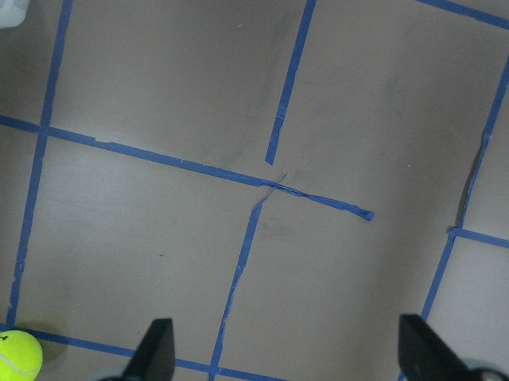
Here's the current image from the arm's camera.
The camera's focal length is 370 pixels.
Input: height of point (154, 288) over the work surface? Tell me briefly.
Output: It's 0.0 centimeters up.
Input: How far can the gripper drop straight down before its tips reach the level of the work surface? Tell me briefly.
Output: The tips are 26.9 centimeters up.
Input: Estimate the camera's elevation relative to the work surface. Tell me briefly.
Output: It's 41.6 centimeters up.
